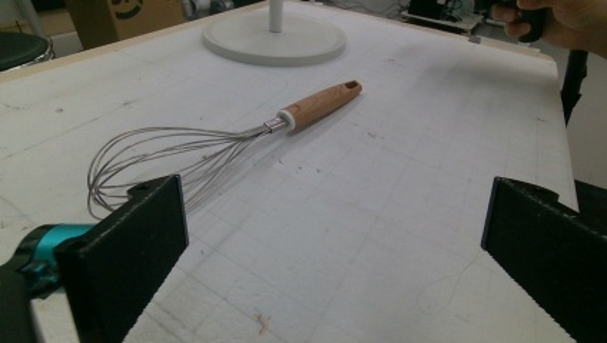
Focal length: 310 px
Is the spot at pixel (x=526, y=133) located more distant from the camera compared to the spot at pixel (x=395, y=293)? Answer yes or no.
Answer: Yes
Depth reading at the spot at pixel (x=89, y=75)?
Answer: Approximately 33.4 centimeters.
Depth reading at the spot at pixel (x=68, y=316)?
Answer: The spot at pixel (x=68, y=316) sits about 14.1 centimeters away.
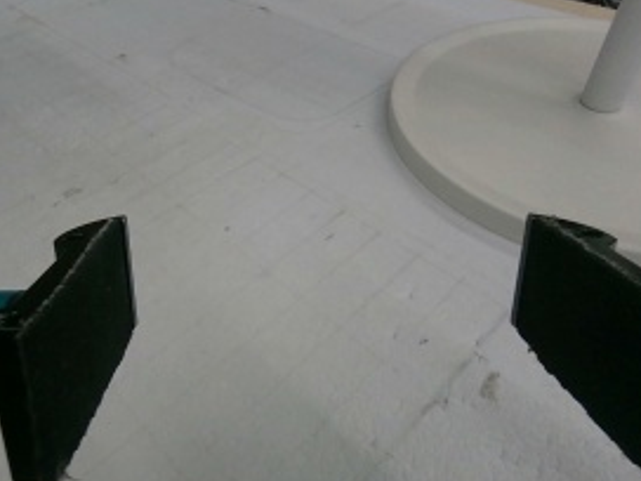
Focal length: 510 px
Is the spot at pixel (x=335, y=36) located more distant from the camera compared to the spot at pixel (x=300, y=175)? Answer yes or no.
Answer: Yes
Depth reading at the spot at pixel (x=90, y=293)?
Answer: Approximately 8.1 centimeters.
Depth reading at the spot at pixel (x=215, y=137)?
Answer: The spot at pixel (x=215, y=137) sits about 26.9 centimeters away.
